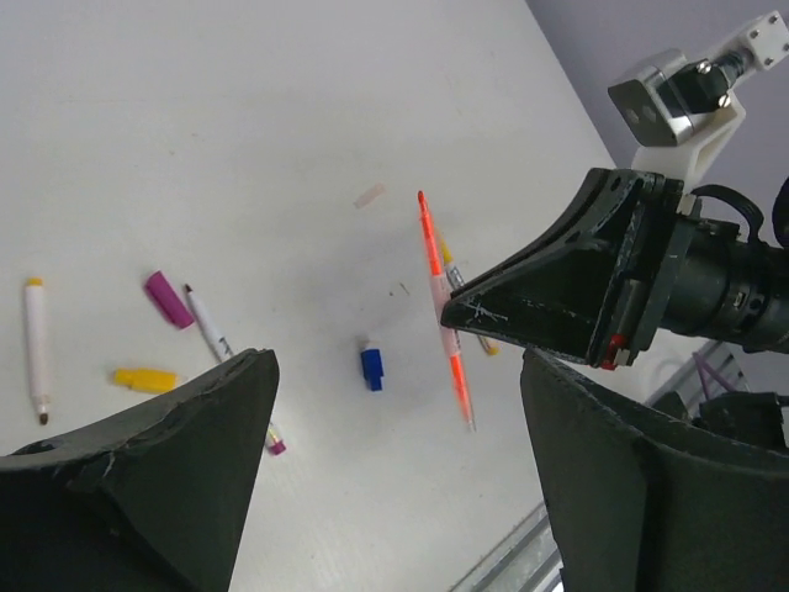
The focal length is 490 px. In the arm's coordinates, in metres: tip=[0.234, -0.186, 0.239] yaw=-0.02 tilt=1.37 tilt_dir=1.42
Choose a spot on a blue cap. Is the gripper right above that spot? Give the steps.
Blue cap: at (371, 357)
Spot straight below the gripper: (223, 451)
Error right in the image ≈ 0.100 m
Error up in the image ≈ 0.081 m
Image right, in the arm's axes = (cos(yaw), sin(yaw)) = (cos(-0.02), sin(-0.02)) = (1.000, -0.020)
Image up, in the arm's axes = (-sin(yaw), cos(yaw)) = (0.020, 1.000)
Move = error right × image right + error up × image up = 0.100 × (1.000, -0.020) + 0.081 × (0.020, 1.000) = (0.102, 0.079) m
New position = tip + move = (0.234, -0.186) + (0.102, 0.079) = (0.336, -0.107) m
Distance to move = √(0.102² + 0.079²) = 0.129 m
Lined up (within 0.02 m)? 0.129 ≥ 0.02, so no
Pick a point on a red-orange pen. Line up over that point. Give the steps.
Red-orange pen: at (439, 284)
Spot straight below the gripper: (223, 451)
Error right in the image ≈ 0.069 m
Error up in the image ≈ 0.077 m
Image right, in the arm's axes = (cos(yaw), sin(yaw)) = (cos(-0.02), sin(-0.02)) = (1.000, -0.020)
Image up, in the arm's axes = (-sin(yaw), cos(yaw)) = (0.020, 1.000)
Move = error right × image right + error up × image up = 0.069 × (1.000, -0.020) + 0.077 × (0.020, 1.000) = (0.071, 0.076) m
New position = tip + move = (0.234, -0.186) + (0.071, 0.076) = (0.305, -0.110) m
Distance to move = √(0.071² + 0.076²) = 0.104 m
Lined up to begin with (within 0.02 m)? 0.104 ≥ 0.02, so no
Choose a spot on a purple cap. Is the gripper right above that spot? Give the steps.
Purple cap: at (157, 286)
Spot straight below the gripper: (223, 451)
Error right in the image ≈ -0.064 m
Error up in the image ≈ 0.101 m
Image right, in the arm's axes = (cos(yaw), sin(yaw)) = (cos(-0.02), sin(-0.02)) = (1.000, -0.020)
Image up, in the arm's axes = (-sin(yaw), cos(yaw)) = (0.020, 1.000)
Move = error right × image right + error up × image up = -0.064 × (1.000, -0.020) + 0.101 × (0.020, 1.000) = (-0.062, 0.102) m
New position = tip + move = (0.234, -0.186) + (-0.062, 0.102) = (0.172, -0.084) m
Distance to move = √((-0.062)² + 0.102²) = 0.119 m
Lined up (within 0.02 m)? 0.119 ≥ 0.02, so no
